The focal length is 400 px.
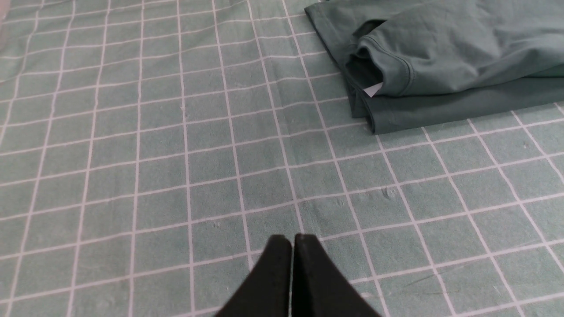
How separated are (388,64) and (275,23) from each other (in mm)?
197

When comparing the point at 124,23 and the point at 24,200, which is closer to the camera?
the point at 24,200

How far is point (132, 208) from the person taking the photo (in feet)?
1.186

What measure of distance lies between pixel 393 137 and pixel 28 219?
349 mm

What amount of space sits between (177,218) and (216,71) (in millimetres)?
193

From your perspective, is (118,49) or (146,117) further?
(118,49)

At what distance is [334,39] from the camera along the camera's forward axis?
1.576ft

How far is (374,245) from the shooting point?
329 millimetres

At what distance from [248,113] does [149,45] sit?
0.178m

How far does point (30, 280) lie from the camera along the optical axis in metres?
0.324

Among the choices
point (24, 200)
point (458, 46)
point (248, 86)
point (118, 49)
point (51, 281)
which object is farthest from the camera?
point (118, 49)

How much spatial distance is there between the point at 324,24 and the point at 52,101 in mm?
333

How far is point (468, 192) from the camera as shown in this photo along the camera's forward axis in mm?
355

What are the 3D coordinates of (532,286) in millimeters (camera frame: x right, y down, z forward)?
(189, 94, 304)

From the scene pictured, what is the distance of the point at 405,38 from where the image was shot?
1.342 feet

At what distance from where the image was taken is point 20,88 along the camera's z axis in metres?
0.463

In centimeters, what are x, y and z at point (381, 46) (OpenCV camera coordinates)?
(9.9, -11.9, 40.5)

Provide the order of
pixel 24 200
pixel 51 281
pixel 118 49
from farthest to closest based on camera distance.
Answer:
pixel 118 49 → pixel 24 200 → pixel 51 281

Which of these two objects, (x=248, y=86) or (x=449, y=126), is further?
(x=248, y=86)

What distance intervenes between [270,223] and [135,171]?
145 mm

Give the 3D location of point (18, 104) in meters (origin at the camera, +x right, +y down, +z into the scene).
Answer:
(-0.298, -0.066, 0.448)

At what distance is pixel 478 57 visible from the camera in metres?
0.404

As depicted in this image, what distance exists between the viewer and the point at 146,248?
13.28 inches
